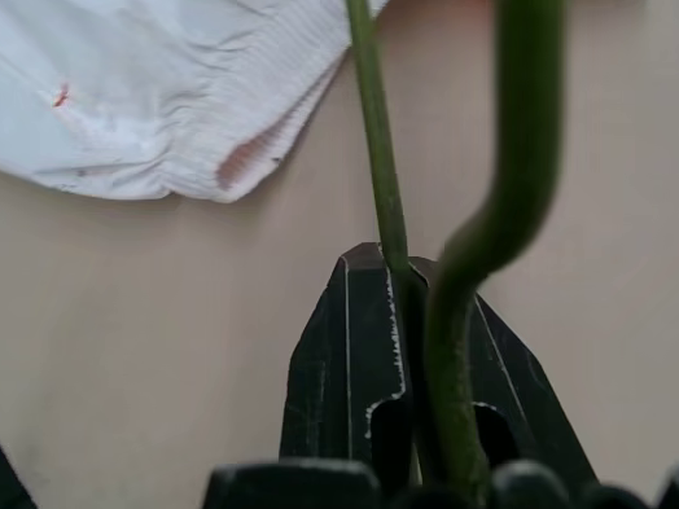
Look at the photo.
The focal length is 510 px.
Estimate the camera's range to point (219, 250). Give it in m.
0.185 meters
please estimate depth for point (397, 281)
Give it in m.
0.076 meters
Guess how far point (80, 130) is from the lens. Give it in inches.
7.1 inches
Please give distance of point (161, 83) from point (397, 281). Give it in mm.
147 millimeters
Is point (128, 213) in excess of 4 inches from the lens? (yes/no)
Yes
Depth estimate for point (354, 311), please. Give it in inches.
2.7 inches
